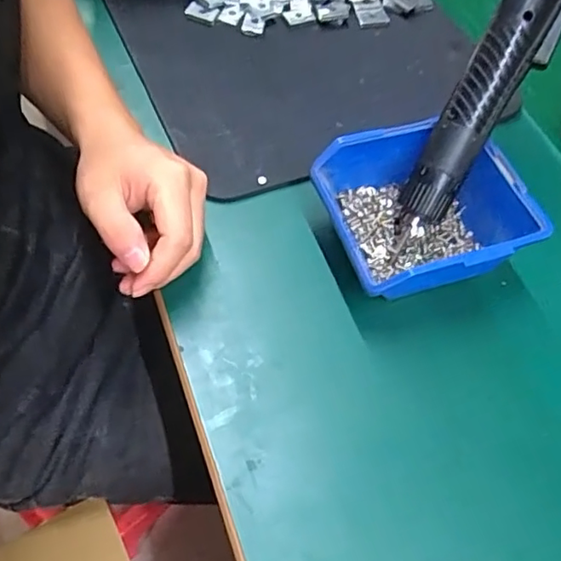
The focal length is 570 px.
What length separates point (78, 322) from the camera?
1.545 ft

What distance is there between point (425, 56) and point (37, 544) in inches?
21.77

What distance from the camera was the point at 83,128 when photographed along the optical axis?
1.242 feet

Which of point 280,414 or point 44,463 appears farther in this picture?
point 44,463

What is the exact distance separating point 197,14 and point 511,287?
364mm

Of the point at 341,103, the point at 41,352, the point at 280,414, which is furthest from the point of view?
the point at 341,103

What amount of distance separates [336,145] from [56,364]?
0.28 m

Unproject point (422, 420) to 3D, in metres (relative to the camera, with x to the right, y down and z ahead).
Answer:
(0.092, 0.090, 0.373)

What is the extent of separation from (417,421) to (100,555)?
0.29m

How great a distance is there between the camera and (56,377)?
1.488ft

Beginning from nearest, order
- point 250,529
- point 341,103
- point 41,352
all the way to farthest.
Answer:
point 250,529
point 41,352
point 341,103

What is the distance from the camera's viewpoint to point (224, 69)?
1.647 ft

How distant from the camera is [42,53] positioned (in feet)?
1.33

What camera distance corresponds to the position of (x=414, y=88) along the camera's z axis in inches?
19.95

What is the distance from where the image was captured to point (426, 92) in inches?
19.71

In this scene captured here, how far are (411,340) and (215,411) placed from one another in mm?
142

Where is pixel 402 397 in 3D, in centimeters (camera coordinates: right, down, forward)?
(7.9, 7.6, 37.6)

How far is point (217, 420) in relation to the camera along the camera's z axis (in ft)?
1.13

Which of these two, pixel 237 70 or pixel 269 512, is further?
pixel 237 70

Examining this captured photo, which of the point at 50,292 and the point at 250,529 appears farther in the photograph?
the point at 50,292

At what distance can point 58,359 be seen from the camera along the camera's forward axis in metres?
0.46

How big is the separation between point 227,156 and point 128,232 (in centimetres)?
13.8

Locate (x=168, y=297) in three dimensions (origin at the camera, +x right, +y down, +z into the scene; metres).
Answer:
(-0.075, 0.011, 0.383)
